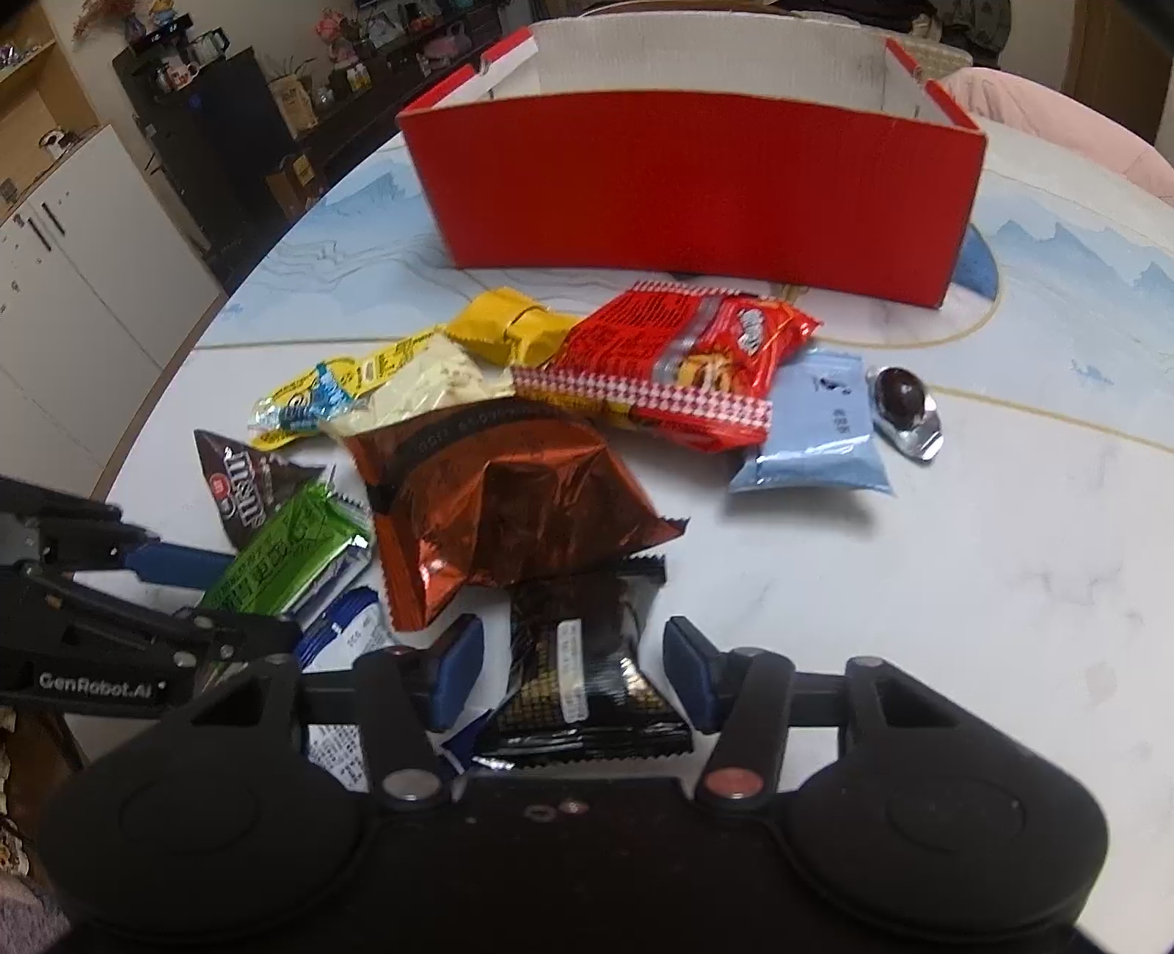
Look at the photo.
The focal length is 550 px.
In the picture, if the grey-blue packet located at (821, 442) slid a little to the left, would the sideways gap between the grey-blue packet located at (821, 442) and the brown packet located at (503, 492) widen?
no
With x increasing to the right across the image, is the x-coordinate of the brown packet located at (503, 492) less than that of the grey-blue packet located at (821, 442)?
yes
